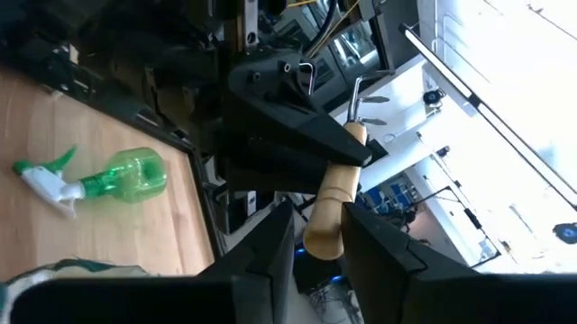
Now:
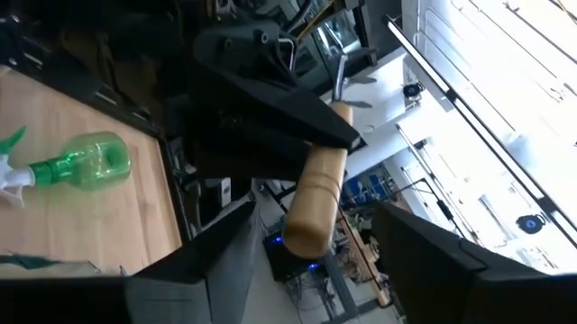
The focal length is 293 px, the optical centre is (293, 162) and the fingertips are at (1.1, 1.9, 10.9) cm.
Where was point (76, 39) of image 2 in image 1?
[124, 67]
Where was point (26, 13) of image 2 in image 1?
[84, 47]
